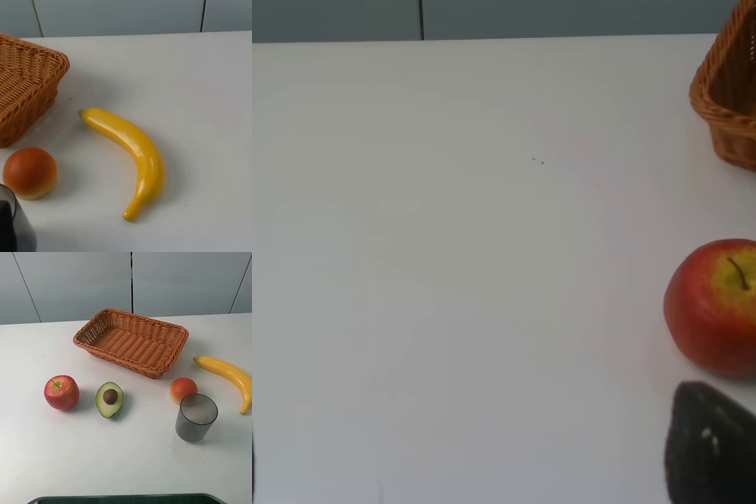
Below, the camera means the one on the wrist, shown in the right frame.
how far to strafe and how far to raise or lower to aim at the basket at (735, 117)
Measure in mm. Roughly is fine. Just the number. Count right and down as positive.
[254, -11]
Camera view: the red apple at (719, 307) left or right of the gripper?
right
From the fingertips, how far forward (along the gripper axis) is the red apple at (719, 307) in mm? Roughly is fine. Just the number.
184
